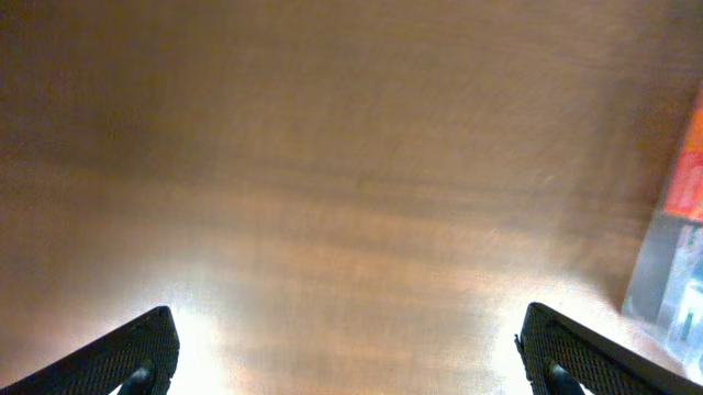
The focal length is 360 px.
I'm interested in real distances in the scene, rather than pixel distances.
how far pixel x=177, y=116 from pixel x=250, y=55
4.1 inches

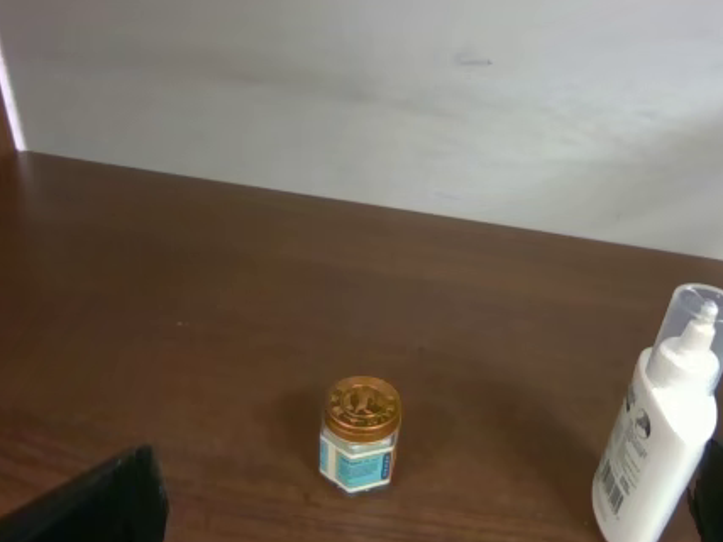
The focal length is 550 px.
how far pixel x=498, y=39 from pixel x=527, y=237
8.2 inches

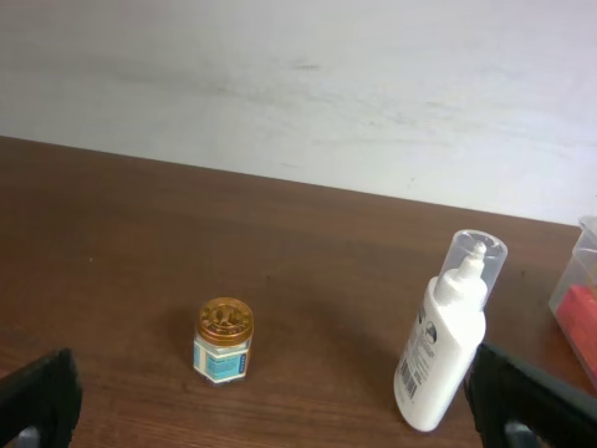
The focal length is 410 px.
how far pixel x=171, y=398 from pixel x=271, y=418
2.8 inches

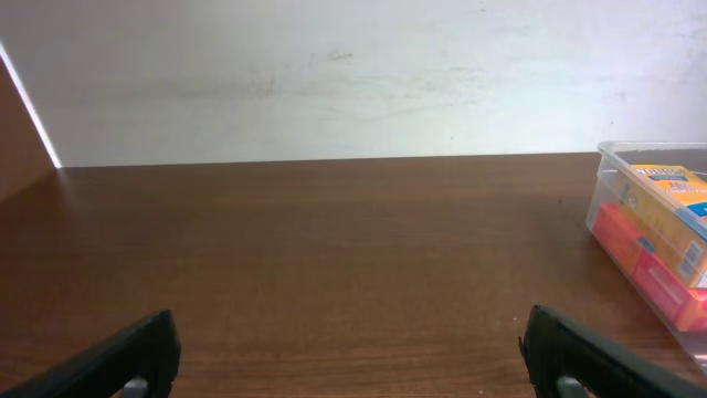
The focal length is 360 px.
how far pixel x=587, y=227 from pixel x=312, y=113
17.0 inches

